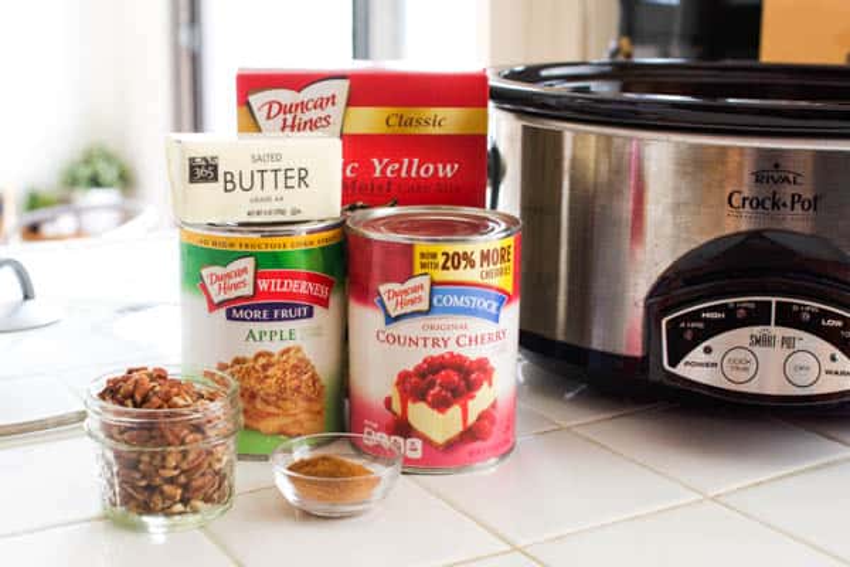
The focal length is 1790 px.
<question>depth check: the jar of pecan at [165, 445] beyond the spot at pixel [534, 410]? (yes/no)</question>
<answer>No</answer>
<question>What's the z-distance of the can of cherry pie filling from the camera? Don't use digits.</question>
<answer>Seven hundred seventy-eight millimetres</answer>
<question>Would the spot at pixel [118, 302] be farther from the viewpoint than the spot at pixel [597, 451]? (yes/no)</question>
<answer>Yes</answer>
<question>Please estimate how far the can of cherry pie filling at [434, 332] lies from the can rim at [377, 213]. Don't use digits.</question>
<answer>Seventy-two millimetres</answer>
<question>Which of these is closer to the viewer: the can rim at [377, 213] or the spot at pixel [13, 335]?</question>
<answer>The can rim at [377, 213]</answer>
